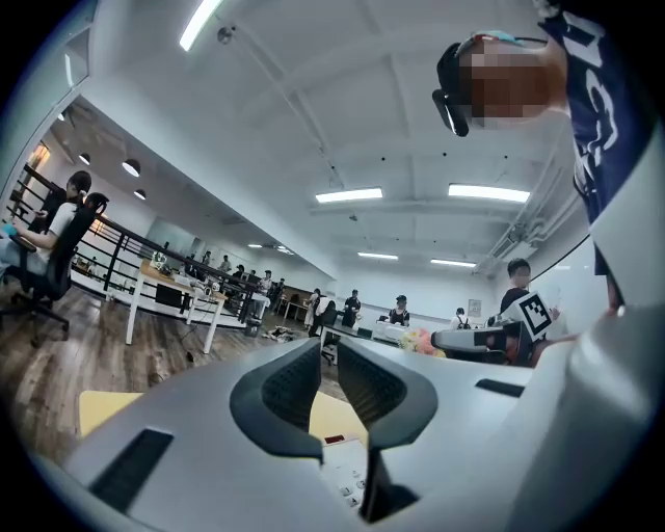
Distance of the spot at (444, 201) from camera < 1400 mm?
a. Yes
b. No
b

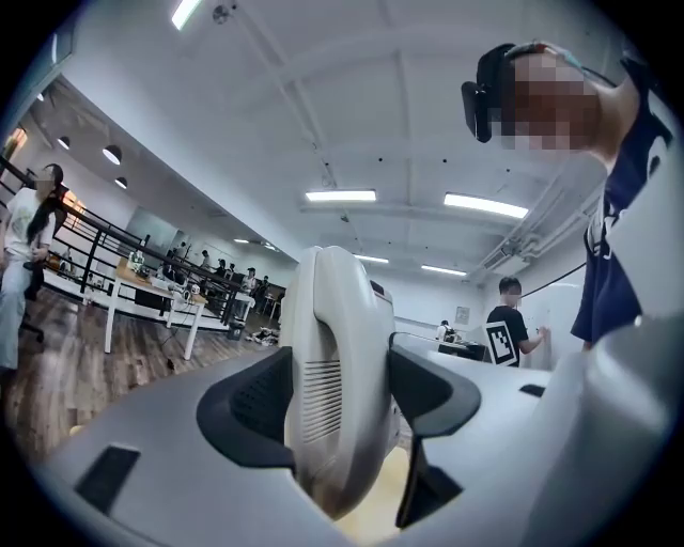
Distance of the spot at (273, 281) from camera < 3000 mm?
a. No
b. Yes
a

